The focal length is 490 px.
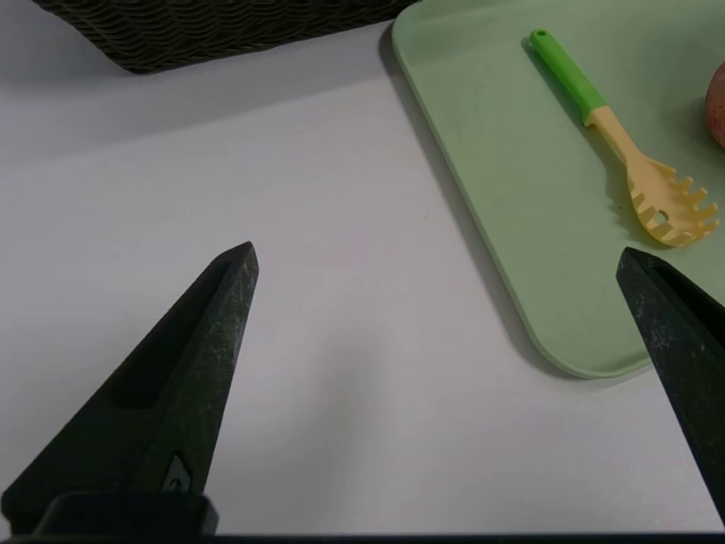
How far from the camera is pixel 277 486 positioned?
0.219 metres

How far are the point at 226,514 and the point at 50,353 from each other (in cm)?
11.8

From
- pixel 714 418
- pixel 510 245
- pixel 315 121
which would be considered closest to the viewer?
pixel 714 418

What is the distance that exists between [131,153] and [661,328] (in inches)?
11.43

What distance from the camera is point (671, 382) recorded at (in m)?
0.096

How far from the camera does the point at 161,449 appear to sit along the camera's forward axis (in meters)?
0.072

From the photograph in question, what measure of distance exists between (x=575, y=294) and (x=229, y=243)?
18.7cm

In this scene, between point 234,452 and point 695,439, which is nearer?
point 695,439

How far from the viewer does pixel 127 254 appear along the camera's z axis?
0.268m

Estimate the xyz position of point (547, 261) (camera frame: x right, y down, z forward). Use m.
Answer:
(0.100, -0.006, 0.257)

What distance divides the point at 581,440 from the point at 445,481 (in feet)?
0.222

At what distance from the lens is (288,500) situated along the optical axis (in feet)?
0.709

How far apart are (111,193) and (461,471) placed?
0.784 ft

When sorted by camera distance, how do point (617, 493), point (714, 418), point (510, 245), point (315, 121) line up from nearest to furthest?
point (714, 418), point (617, 493), point (510, 245), point (315, 121)

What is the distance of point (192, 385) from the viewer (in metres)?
0.084

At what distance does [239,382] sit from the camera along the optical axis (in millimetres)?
238

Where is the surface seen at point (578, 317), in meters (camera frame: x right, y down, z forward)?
(0.112, 0.024, 0.243)

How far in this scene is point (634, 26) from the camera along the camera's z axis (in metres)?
0.328

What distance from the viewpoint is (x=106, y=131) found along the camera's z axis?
0.988 feet

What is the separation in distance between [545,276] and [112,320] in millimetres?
224

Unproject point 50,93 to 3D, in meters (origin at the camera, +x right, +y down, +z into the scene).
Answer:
(-0.193, -0.111, 0.314)

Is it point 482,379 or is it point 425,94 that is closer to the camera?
point 482,379
